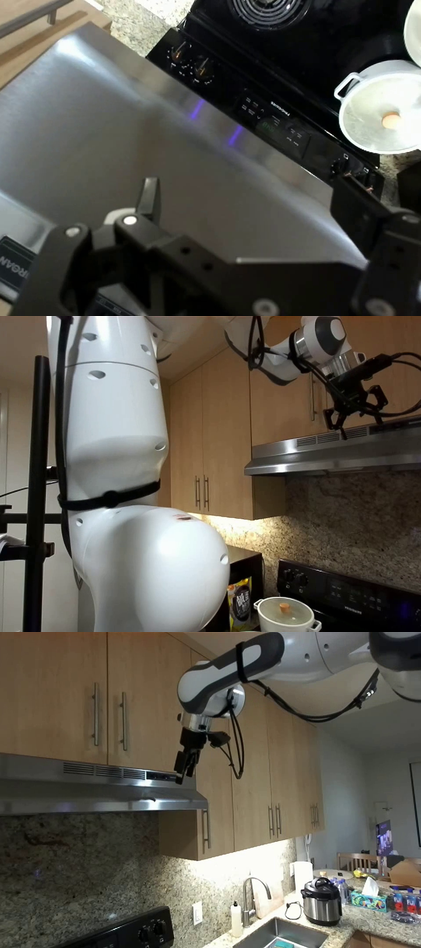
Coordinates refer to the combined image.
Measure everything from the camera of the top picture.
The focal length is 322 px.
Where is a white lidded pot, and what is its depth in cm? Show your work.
Position in the image: (394, 107)
Edges: (386, 60), (401, 153)
Span in pixels = √((401 - 386)² + (153 - 60)²) = 94 px
Real span ≈ 25.3 cm
Depth = focal length × real span / span in pixels = 322 × 25.3 / 94 = 86.7 cm
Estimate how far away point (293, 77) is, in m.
1.002
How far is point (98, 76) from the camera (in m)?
0.225
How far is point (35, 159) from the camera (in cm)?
26.1
